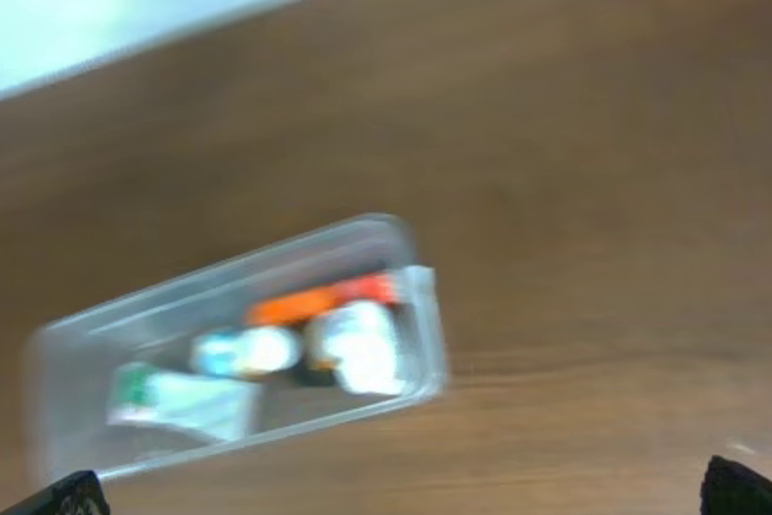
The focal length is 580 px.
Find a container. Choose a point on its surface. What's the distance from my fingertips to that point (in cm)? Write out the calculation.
Where the fingertips would meet: pixel (379, 502), depth ~ 9.5 cm
Container: pixel (140, 328), depth ~ 50.7 cm
Forward = object depth - fingertip depth = 50.7 - 9.5 = 41.2 cm
Right of the fingertips ~ -21.2 cm
Down from the fingertips ~ -0.2 cm
Total distance = sqrt(forward**2 + right**2 + down**2) = sqrt(41.2**2 + (-21.2)**2 + (-0.2)**2) = 46.3 cm
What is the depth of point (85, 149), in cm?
62.5
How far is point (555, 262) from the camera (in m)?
0.450
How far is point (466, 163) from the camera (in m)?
0.489
